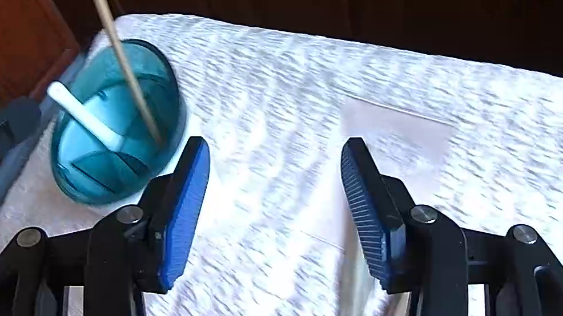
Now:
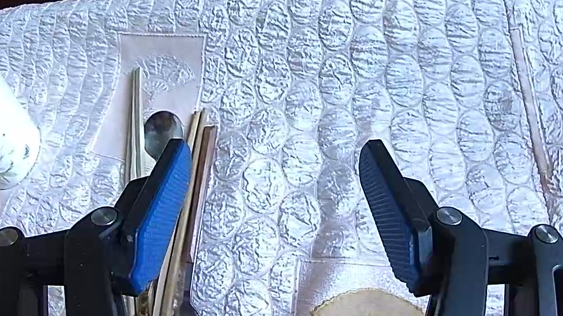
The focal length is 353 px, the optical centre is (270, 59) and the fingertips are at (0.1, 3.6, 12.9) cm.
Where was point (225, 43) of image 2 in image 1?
[471, 138]
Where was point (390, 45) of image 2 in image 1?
out of view
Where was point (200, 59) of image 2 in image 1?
[442, 148]
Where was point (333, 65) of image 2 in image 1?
[562, 180]
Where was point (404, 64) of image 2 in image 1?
out of view
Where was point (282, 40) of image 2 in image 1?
[525, 146]
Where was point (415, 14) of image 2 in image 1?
out of view
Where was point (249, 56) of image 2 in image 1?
[492, 156]
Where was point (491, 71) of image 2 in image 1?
out of view
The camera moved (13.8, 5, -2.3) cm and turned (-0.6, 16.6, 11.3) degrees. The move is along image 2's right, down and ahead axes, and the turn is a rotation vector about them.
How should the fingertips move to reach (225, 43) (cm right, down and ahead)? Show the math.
In image 1: (471, 138)
Lens distortion: too large to triangulate
Estimated depth: about 31.5 cm
Right of the camera = (x - centre x) * depth / focal length = (225 - 270) * 31.5 / 353 = -4.0 cm
Down from the camera = (y - centre y) * depth / focal length = (43 - 59) * 31.5 / 353 = -1.4 cm
From the fingertips = (right, down, depth) - fingertips = (-4.0, -1.4, 31.5) - (0.1, 3.6, 12.9) = (-4.1, -5.0, 18.6) cm
Between the fingers? no
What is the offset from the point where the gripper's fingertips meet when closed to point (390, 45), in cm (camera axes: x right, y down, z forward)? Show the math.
In image 1: out of view, so can't triangulate
Estimated depth: about 28.5 cm
Right of the camera: about 10.1 cm
Down from the camera: about -1.2 cm
From the fingertips = (right, down, depth) - fingertips = (10.1, -1.2, 28.5) - (0.1, 3.6, 12.9) = (10.0, -4.8, 15.6) cm
Between the fingers? no
